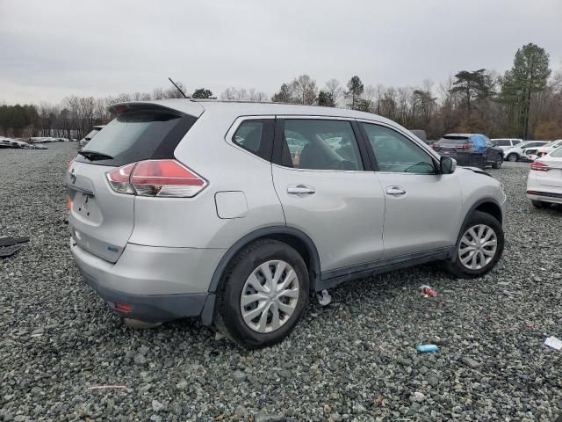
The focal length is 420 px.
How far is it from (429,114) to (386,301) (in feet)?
210

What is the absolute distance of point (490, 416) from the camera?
7.77 ft

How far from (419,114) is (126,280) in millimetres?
65953

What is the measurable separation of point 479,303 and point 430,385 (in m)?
1.52

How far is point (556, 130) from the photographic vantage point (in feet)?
160

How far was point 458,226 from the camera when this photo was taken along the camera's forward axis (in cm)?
416

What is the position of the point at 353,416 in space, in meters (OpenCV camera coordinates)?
(0.41, 1.15, 2.38)

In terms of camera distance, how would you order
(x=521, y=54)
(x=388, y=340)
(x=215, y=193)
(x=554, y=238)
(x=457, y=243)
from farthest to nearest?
(x=521, y=54), (x=554, y=238), (x=457, y=243), (x=388, y=340), (x=215, y=193)

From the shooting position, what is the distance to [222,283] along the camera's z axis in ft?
9.06

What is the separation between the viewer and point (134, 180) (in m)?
2.52

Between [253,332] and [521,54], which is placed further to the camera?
[521,54]

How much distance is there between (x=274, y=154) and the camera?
2979mm

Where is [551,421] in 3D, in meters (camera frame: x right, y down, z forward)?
(1.49, 1.16, 2.33)

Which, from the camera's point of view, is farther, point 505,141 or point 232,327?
point 505,141

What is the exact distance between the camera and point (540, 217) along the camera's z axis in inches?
316

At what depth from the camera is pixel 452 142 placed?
59.1 ft

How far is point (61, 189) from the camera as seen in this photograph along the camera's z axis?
11508 millimetres

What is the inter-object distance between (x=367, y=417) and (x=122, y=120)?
2601mm

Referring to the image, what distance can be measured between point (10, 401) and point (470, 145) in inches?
731

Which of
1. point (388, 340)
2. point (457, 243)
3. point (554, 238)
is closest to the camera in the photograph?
point (388, 340)

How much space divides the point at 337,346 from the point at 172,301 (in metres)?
1.27

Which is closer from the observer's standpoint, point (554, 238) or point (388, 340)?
point (388, 340)

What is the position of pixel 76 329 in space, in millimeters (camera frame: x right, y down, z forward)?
(-1583, 916, 3275)
